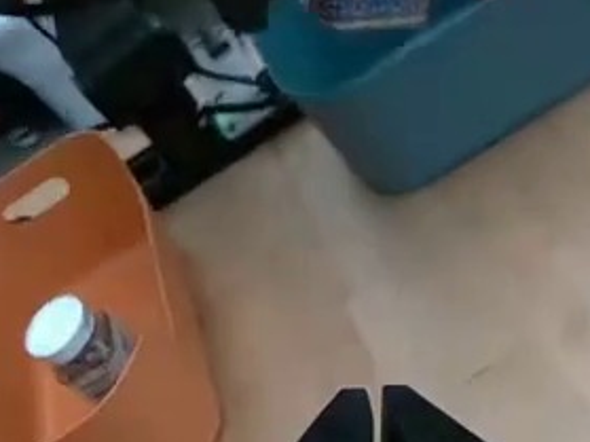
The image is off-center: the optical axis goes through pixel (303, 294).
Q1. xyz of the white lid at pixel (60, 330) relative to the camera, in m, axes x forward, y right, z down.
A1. (0.422, -0.150, 0.022)

